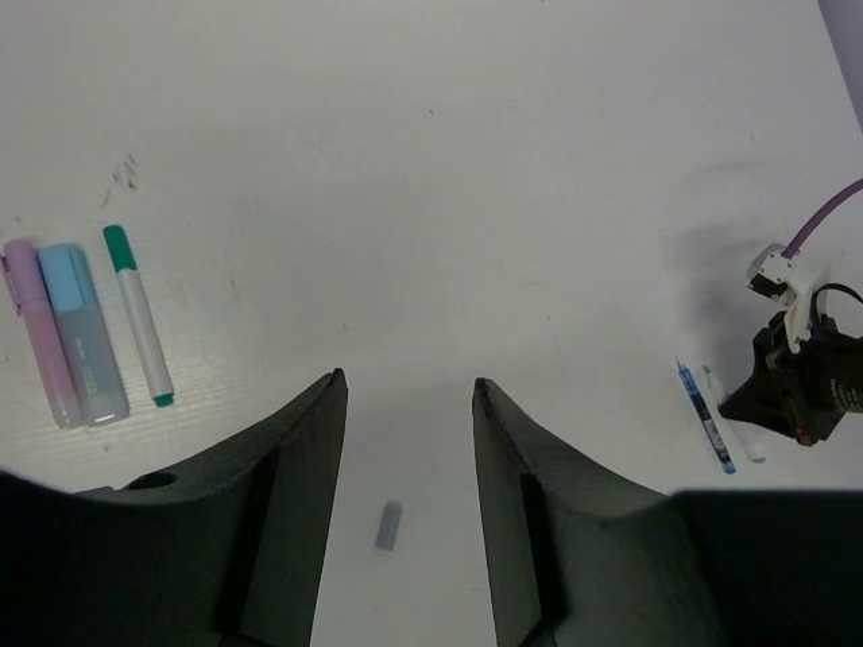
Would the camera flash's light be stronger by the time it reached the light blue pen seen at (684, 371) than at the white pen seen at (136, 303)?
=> No.
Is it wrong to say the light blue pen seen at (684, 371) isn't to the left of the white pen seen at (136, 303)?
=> No.
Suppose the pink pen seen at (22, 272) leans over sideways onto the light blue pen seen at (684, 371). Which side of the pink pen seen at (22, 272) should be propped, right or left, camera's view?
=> Right.
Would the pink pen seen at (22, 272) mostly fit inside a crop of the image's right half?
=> No.
